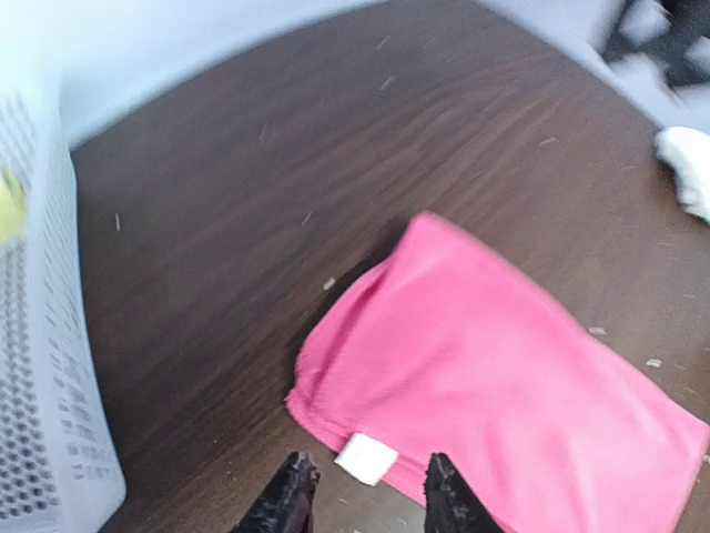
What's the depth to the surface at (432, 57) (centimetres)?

36.1 centimetres

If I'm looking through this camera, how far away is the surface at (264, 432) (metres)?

0.198 metres

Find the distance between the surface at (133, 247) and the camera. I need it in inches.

9.2 inches

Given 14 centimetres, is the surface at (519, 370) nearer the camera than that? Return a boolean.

false

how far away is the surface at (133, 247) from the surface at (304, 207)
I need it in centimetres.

13.0 centimetres

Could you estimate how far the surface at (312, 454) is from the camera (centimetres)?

19.6 centimetres

